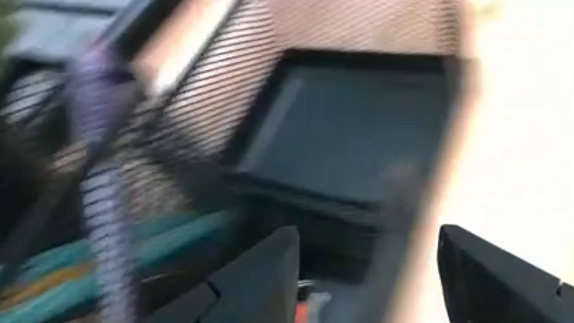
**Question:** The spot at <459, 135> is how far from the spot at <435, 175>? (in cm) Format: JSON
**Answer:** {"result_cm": 2.3}

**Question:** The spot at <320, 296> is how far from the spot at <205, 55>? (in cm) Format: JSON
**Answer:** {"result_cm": 11.4}

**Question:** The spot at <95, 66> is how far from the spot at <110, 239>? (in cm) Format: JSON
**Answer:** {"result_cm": 4.4}

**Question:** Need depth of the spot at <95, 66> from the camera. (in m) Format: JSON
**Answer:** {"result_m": 0.116}

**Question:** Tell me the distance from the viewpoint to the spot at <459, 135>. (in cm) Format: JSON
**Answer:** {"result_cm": 18.7}

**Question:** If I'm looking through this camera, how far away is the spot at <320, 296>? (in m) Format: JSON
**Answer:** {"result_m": 0.164}

